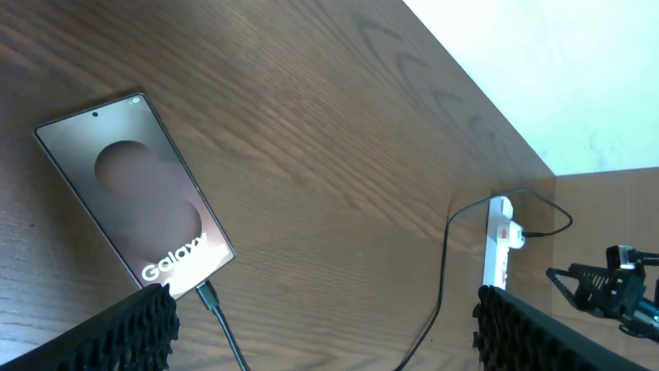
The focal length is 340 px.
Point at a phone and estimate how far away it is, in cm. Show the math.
Pixel: (108, 145)
Endpoints: (86, 110), (201, 283)
Size in pixels = √((201 - 86)² + (283 - 110)²) = 208 px
Real size ≈ 15.9 cm
Depth = focal length × real size / size in pixels = 340 × 15.9 / 208 = 26.0 cm
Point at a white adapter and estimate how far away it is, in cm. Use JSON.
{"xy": [505, 238], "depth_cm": 65.1}
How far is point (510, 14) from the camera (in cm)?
52.3
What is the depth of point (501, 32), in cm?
56.0
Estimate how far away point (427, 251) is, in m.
0.54
